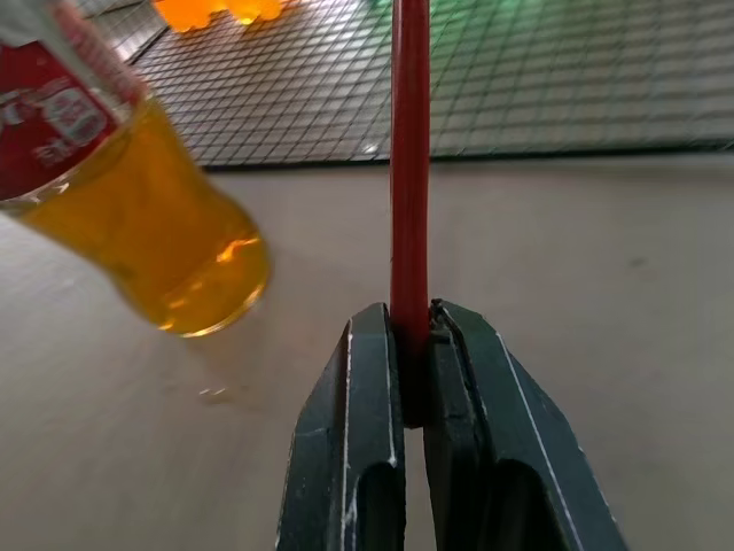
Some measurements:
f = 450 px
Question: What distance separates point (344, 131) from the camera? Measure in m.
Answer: About 0.223 metres.

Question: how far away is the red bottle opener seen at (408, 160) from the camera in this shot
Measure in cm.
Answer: About 8.4 centimetres.

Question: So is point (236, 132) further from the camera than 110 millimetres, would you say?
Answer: Yes.

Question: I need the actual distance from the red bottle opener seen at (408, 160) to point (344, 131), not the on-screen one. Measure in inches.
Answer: About 5.8 inches.

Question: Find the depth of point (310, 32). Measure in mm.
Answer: About 301 millimetres.

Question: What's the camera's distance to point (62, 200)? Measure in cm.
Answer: About 12.8 centimetres.

